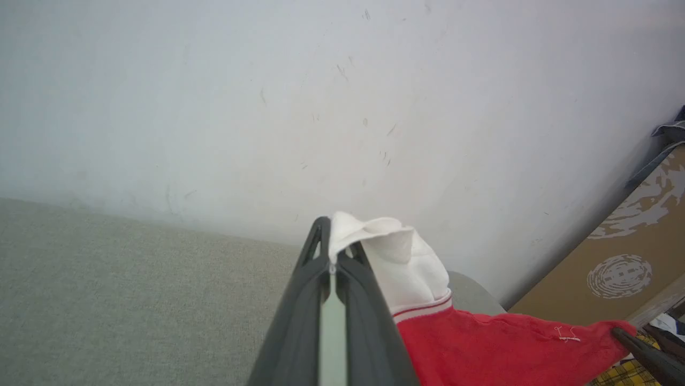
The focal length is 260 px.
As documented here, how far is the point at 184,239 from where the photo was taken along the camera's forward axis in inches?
15.64

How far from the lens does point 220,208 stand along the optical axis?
55.9 cm

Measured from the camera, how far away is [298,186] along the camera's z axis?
0.58 meters

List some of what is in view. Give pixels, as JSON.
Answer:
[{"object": "cardboard box", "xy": [626, 258]}, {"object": "garment", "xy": [406, 263]}]

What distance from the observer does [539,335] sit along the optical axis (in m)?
0.27

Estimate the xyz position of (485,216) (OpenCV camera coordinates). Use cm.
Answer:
(43.2, 9.0, 79.0)

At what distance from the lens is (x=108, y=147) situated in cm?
44.7

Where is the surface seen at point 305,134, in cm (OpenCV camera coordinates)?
(-7.0, -10.1, 52.1)

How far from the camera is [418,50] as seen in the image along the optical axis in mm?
493

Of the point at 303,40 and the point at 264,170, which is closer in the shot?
the point at 303,40

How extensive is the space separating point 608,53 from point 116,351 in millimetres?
1057

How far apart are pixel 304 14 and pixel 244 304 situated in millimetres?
438

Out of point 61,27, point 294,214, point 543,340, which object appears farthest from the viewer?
point 294,214

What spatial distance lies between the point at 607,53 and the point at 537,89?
0.714 ft

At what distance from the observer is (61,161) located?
0.44m

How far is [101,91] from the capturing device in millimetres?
403

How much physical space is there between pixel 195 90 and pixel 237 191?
0.21 meters

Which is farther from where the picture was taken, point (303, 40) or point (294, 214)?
point (294, 214)
